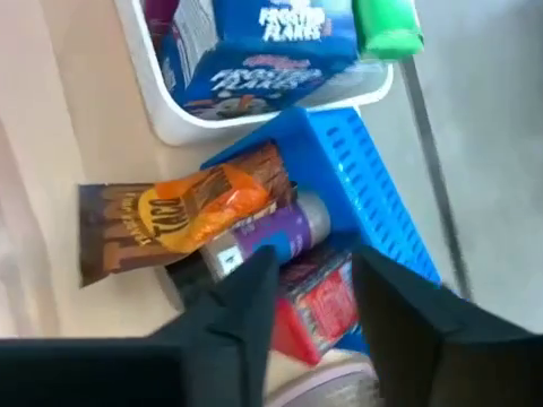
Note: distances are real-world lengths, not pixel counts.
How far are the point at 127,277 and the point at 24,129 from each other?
106 millimetres

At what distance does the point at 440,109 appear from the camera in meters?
1.61

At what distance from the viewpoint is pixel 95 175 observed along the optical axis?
0.759ft

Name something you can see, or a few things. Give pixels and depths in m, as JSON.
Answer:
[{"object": "blue bin", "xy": [362, 182], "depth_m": 0.196}]

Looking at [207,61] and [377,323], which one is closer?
[377,323]

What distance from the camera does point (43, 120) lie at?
0.22 m

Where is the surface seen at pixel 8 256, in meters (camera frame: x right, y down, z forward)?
(-0.146, 0.029, 0.209)

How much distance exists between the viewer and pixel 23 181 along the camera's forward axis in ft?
0.71

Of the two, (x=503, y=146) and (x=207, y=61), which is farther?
(x=503, y=146)

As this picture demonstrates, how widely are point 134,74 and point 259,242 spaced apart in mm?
145

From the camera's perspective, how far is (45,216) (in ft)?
0.72

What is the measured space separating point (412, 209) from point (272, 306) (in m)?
1.50

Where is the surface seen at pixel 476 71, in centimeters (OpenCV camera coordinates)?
(101.1, -64.9, 174.8)

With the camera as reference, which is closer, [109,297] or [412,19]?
[412,19]

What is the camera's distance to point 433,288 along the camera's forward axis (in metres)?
0.07

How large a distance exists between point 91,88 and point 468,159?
1.76 metres

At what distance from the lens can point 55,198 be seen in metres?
0.22

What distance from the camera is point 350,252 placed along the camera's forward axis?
0.20m
